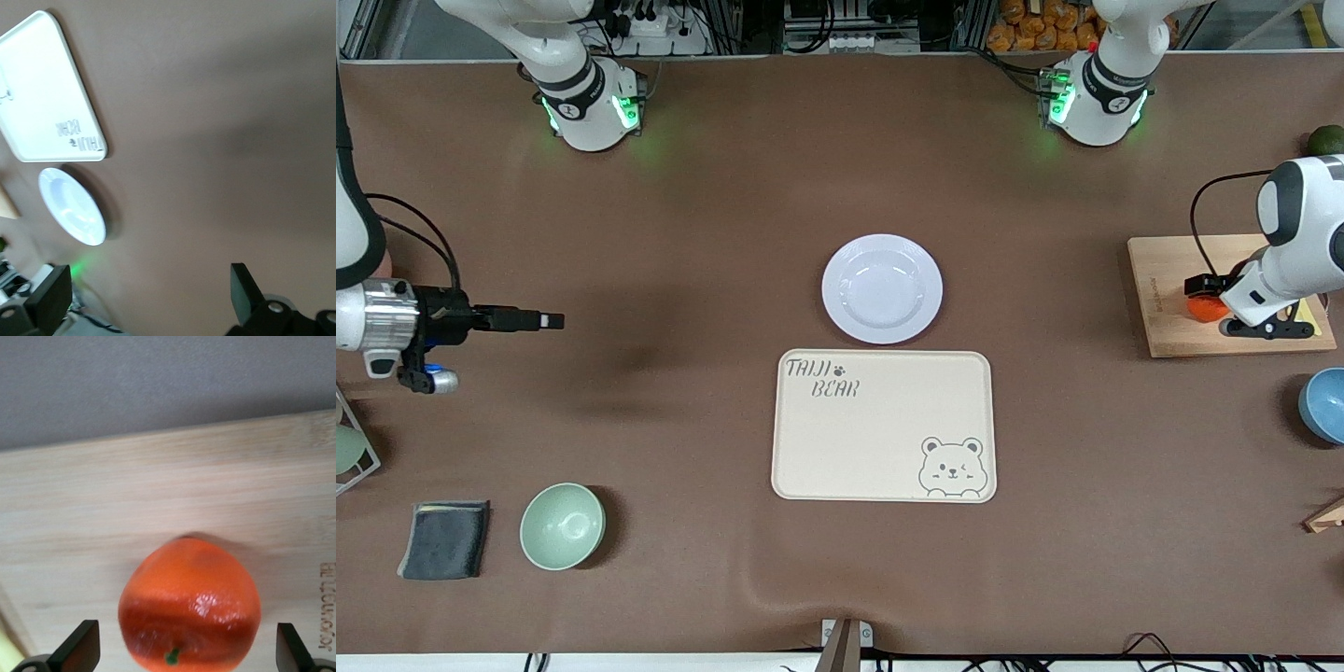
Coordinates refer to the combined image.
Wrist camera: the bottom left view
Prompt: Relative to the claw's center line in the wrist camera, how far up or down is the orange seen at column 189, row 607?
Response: Relative to where the jaws point in the wrist view, the orange seen at column 189, row 607 is 2.7 cm up.

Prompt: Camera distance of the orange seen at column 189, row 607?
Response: From the viewpoint of this photo, the orange seen at column 189, row 607 is 13.7 cm away.

